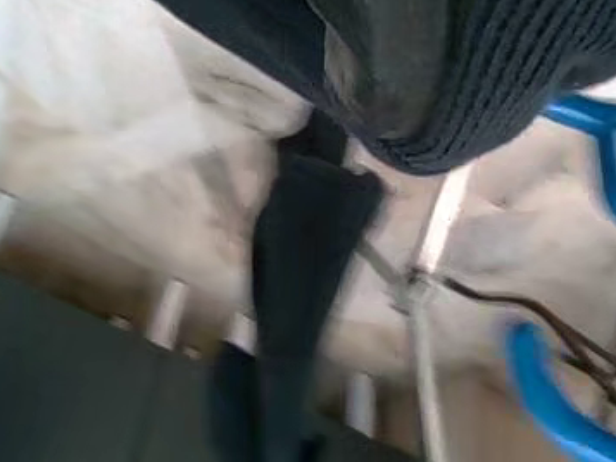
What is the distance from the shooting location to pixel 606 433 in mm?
144

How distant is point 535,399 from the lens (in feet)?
0.48

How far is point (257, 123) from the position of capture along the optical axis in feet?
3.88

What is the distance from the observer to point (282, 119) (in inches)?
46.21

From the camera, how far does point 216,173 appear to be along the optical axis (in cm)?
129.5

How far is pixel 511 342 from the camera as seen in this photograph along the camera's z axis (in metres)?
0.16

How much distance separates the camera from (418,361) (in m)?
1.01

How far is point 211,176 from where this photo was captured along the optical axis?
1306 millimetres

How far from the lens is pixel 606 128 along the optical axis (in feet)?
0.52
